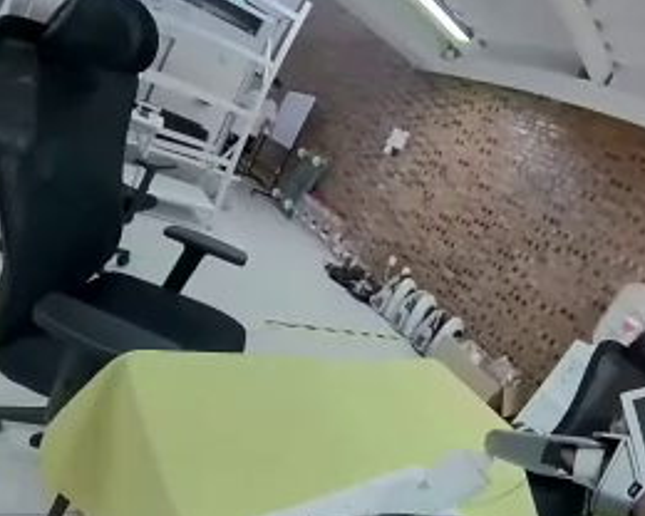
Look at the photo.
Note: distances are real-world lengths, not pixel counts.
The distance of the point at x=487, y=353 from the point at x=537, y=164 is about 1.6m.
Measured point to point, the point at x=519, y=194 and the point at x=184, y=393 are 3.2m apart.
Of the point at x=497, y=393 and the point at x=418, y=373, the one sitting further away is the point at x=497, y=393.
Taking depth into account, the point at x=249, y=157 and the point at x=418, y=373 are 6.3m apart.
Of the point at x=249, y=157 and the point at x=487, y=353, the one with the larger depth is the point at x=249, y=157.
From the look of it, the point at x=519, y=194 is 2.9m from the camera.
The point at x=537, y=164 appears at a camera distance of 2.8m.
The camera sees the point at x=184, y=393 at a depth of 0.4m.
